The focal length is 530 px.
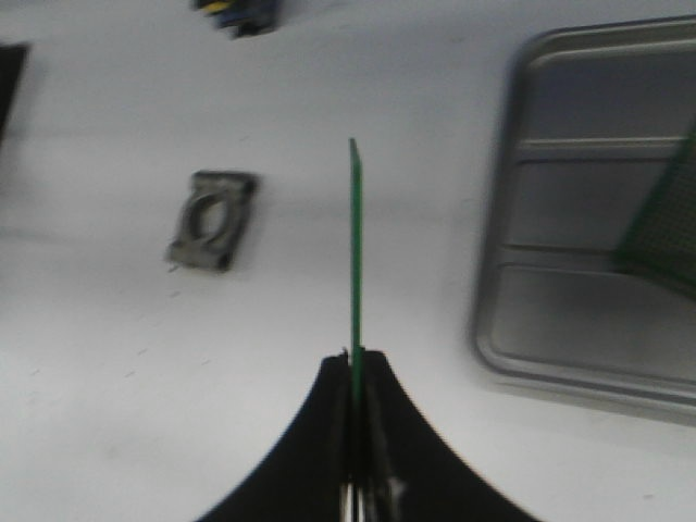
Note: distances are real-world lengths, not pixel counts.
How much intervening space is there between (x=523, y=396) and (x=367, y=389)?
14.3 centimetres

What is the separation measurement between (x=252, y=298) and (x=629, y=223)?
0.180 meters

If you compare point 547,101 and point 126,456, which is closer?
point 547,101

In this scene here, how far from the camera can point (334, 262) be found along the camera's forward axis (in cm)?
26.9

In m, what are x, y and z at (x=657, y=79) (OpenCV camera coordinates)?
(0.126, -0.068, 0.218)

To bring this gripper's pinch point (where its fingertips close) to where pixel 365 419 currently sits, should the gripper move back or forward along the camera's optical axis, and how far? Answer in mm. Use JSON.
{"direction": "back", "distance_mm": 27}

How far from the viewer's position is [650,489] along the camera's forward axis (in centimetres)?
19.1

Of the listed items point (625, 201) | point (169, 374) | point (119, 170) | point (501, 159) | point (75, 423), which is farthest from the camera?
point (119, 170)

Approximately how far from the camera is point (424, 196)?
25.5 centimetres

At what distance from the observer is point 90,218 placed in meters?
0.356

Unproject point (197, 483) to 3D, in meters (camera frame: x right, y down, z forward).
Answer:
(-0.075, 0.120, 0.275)

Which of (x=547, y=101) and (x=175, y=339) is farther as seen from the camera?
(x=175, y=339)

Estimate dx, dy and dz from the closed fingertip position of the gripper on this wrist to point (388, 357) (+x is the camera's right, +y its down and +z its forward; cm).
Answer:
(1.7, 1.8, 12.9)

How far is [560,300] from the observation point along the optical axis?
0.217 m

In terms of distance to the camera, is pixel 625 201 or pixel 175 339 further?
pixel 175 339

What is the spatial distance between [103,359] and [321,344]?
148mm

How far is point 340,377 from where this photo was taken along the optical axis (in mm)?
100

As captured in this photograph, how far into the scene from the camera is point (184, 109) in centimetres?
33.9

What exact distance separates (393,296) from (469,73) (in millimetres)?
113

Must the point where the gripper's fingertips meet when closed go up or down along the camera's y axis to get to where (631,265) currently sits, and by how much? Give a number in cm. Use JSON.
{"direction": "up", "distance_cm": 2.5}

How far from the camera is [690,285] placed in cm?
19.7

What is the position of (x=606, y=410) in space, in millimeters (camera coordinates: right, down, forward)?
(98, 61, 202)

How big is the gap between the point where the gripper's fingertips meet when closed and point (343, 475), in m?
0.043

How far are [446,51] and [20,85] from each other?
1.140 feet

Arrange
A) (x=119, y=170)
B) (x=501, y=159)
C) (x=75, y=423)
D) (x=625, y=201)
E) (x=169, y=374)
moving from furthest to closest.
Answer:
(x=119, y=170) > (x=75, y=423) > (x=169, y=374) > (x=501, y=159) > (x=625, y=201)

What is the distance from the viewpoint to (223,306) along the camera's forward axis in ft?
0.962

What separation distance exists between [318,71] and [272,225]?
9.0 cm
